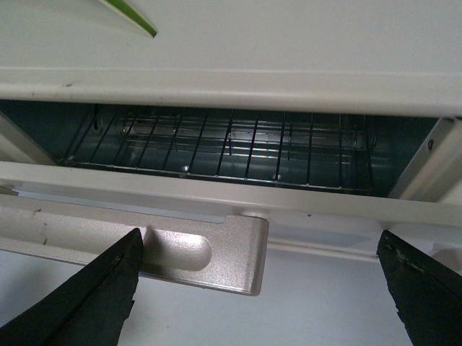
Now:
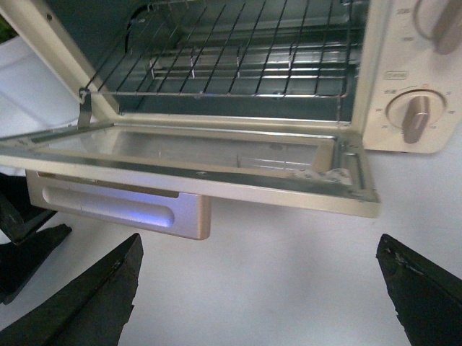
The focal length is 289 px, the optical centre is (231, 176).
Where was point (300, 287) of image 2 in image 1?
out of view
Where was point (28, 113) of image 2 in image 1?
out of view
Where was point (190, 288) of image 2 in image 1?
out of view
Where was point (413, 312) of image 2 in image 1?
on the gripper
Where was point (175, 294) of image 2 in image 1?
out of view
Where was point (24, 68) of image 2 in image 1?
out of view
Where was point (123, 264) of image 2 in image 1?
on the gripper
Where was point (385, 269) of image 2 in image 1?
on the gripper
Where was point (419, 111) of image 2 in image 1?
out of view
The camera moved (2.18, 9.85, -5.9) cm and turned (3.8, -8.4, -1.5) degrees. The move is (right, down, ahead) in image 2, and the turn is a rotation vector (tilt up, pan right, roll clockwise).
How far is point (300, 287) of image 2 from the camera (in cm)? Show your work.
Match in image 1: out of view, so can't triangulate
Estimated depth ≈ 23.4 cm
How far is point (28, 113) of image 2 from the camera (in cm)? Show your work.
Match in image 1: out of view, so can't triangulate
Estimated depth ≈ 41.5 cm
